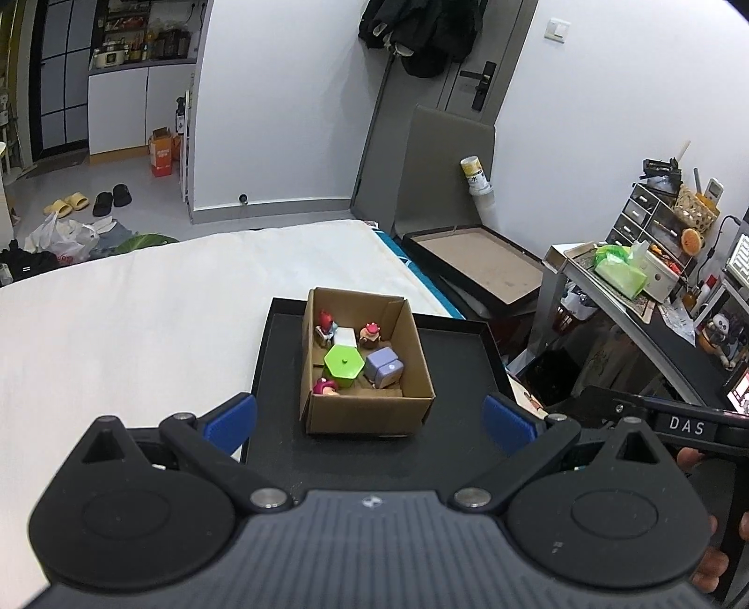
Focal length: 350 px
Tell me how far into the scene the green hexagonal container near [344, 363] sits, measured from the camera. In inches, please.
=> 19.3
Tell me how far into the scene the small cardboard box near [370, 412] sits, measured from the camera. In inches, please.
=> 16.4
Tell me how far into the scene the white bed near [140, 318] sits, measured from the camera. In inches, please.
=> 20.8
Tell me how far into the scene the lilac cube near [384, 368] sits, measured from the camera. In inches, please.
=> 20.1
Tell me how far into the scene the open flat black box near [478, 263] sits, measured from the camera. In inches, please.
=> 38.6
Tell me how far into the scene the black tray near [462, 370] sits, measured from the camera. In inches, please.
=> 24.1
